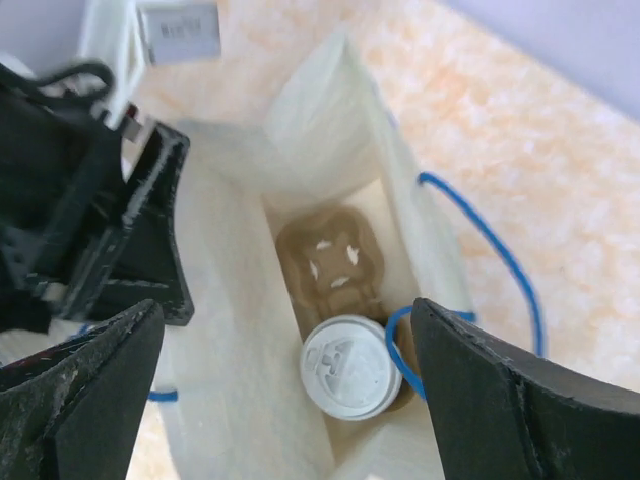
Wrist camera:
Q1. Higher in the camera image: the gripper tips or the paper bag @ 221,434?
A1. In the camera image, the gripper tips appear higher than the paper bag @ 221,434.

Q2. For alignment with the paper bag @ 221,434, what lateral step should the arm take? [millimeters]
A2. For the paper bag @ 221,434: 45 mm left.

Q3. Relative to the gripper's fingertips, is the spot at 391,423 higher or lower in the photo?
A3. In the photo, the spot at 391,423 appears lower than the gripper's fingertips.

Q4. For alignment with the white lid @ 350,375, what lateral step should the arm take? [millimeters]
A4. For the white lid @ 350,375: 49 mm right.

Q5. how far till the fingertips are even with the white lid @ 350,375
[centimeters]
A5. Around 8.0 cm forward.

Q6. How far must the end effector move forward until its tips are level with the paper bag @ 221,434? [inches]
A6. Roughly 0.3 in.

